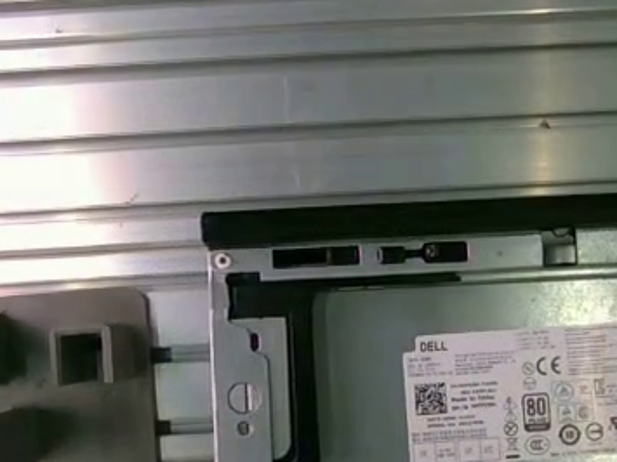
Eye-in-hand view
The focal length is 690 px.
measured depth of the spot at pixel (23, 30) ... 39.6 cm
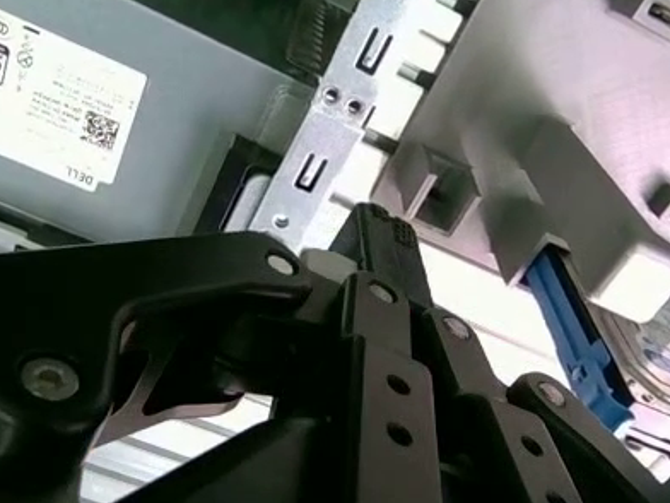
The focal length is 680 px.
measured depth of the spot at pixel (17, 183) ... 21.1 cm
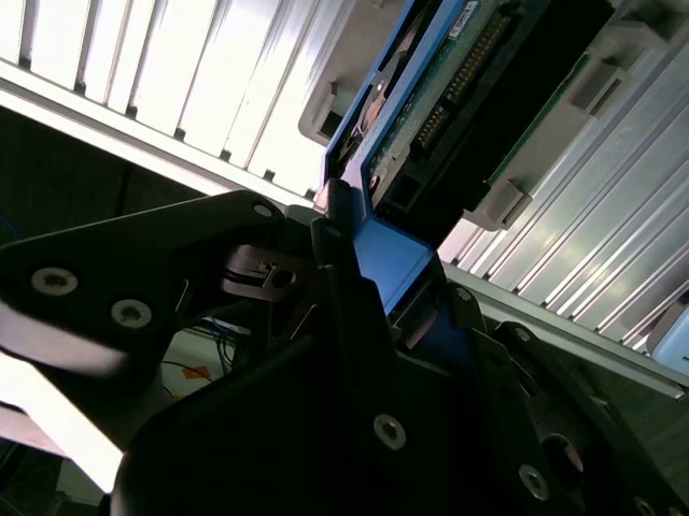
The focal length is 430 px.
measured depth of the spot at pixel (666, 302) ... 45.5 cm
